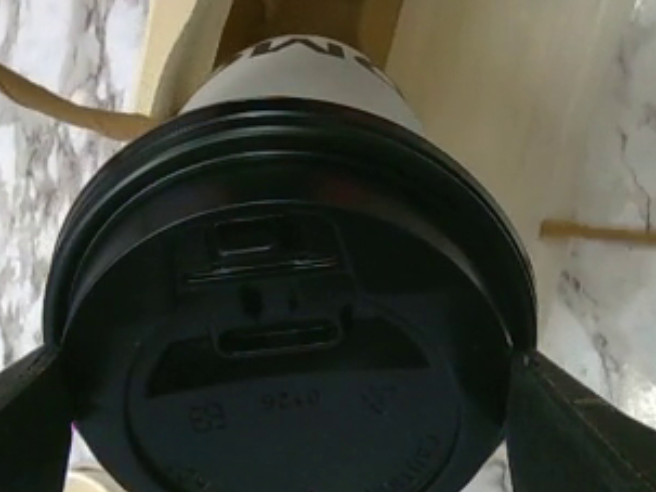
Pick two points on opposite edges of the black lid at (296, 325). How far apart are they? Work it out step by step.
Actual size ≈ 7.9 cm
Endpoints: (57, 246), (505, 395)
Apparent size = sqrt((505 - 57)^2 + (395 - 246)^2) = 472 px
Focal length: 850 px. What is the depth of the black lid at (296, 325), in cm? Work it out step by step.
Distance from the camera = focal length * actual size / apparent size = 850 * 7.9 / 472 = 14.2 cm
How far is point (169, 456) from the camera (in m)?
0.146
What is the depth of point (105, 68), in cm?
57.3
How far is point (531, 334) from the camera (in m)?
0.143
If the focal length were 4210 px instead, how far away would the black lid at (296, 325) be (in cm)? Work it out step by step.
Distance from the camera = focal length * actual size / apparent size = 4210 * 7.9 / 472 = 70.5 cm
